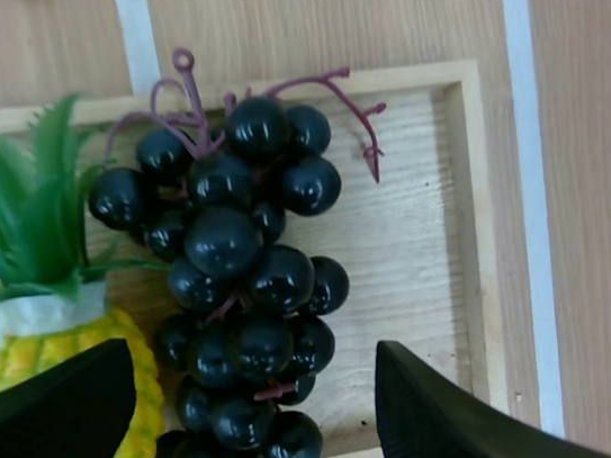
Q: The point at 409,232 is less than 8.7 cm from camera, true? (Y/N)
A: N
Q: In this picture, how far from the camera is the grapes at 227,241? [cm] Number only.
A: 11.8
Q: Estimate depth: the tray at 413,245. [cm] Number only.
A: 19.2
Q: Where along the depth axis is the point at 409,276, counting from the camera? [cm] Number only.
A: 19.3
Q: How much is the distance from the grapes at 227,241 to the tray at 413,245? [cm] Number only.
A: 10.1
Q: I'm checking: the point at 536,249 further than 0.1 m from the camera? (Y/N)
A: Y
